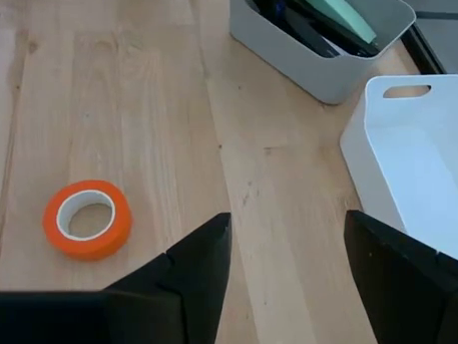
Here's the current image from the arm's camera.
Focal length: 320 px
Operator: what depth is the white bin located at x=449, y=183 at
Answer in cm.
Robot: Roughly 35.9 centimetres from the viewpoint.
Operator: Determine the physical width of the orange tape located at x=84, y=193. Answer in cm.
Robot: Best guess: 6.4 centimetres.
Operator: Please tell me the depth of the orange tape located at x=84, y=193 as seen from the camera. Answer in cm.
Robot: It's about 26.1 centimetres away.
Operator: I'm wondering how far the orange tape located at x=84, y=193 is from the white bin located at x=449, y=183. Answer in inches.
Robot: They're about 14.5 inches apart.
